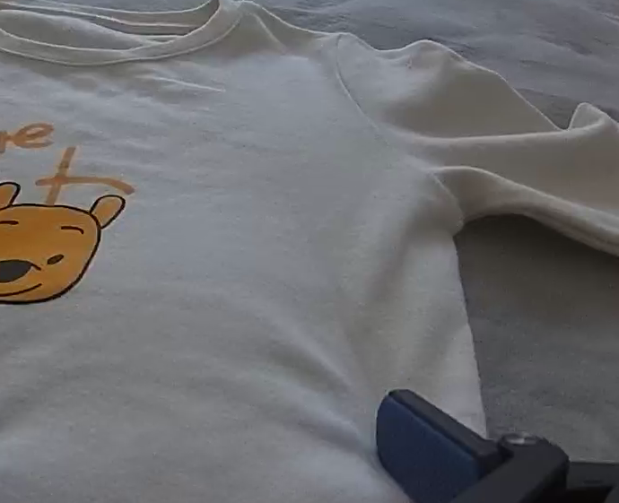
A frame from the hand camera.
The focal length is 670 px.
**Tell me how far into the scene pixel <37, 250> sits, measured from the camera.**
It's 18.6 centimeters away.

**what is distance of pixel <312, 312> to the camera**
I'd estimate 18.0 centimeters.

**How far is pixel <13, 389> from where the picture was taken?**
It's roughly 14.5 centimeters from the lens.

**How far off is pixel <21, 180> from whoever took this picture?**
About 21.3 centimeters from the camera.

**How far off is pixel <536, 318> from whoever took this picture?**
19.8 centimeters from the camera.

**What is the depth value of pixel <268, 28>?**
It's 33.3 centimeters away.

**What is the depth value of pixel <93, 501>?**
About 12.6 centimeters from the camera.

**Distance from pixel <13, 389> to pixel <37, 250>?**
About 5.4 centimeters, straight-line.

